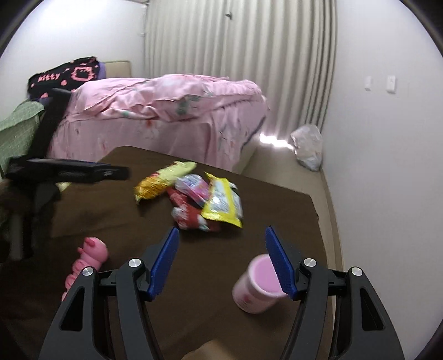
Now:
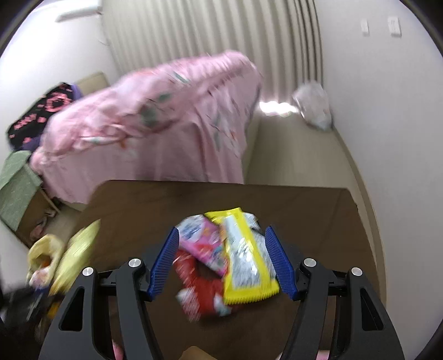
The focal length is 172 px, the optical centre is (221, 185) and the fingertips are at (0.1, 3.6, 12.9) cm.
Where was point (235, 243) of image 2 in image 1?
[218, 191]
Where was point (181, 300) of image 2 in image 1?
[174, 213]
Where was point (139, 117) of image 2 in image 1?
[176, 105]
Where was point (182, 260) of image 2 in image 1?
[179, 195]
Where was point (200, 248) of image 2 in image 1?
[195, 194]
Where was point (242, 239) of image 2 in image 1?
[223, 191]
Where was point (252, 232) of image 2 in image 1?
[231, 189]
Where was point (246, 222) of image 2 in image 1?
[228, 184]
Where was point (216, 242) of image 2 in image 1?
[206, 193]
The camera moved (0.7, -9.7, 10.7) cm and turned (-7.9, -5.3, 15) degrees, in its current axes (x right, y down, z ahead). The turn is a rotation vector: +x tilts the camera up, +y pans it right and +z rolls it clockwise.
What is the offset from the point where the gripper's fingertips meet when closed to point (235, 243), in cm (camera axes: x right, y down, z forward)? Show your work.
Match in image 1: (218, 191)
Lens distortion: small
Corrected for the turn = (218, 191) rotated by (7.9, 5.3, -15) degrees = (232, 166)
Shift in y = 166 - 243 = -77 px
Pixels from centre = 166 - 185 = -19 px
Depth = (focal length · move down - pixels from centre · move ahead) / shift = (172 · (-9.7) - (-19) · 10.7) / (-77) = (-1668.4 - (-203.3)) / (-77) = -1465.1 / (-77) = 19.0 cm
Right of the camera ≈ 1.6 cm
Down from the camera ≈ 6.7 cm
From the fingertips = (right, down, depth) - fingertips = (1.6, 6.7, 19.0) - (0.1, 3.6, 12.9) = (1.5, 3.1, 6.1) cm
Would the fingertips close on that exact spot? no
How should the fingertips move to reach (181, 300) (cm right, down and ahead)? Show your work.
Match in image 1: (174, 213)
Lens distortion: too large to triangulate
Estimated depth ≈ 14.2 cm
Right of the camera ≈ -4.1 cm
Down from the camera ≈ 11.6 cm
From the fingertips = (right, down, depth) - fingertips = (-4.1, 11.6, 14.2) - (0.1, 3.6, 12.9) = (-4.2, 8.0, 1.3) cm
Would the fingertips close on that exact spot? no
